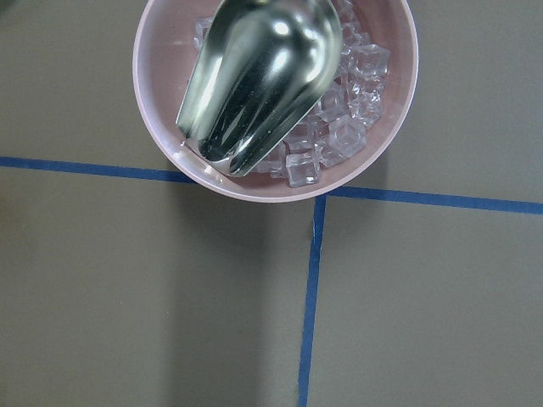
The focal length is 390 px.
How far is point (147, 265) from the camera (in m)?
0.373
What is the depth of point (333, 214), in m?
0.361
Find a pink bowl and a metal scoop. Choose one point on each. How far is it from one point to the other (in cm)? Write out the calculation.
Pink bowl: pixel (162, 111), depth ≈ 30.3 cm
Metal scoop: pixel (259, 76), depth ≈ 29.0 cm
Offset across the image ≈ 7.8 cm
Depth offset = 30.3 − 29.0 = 1.3 cm
Distance = √(offset across the image² + depth offset²) = √(7.8² + 1.3²) = 7.9 cm
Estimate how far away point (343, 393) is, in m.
0.355
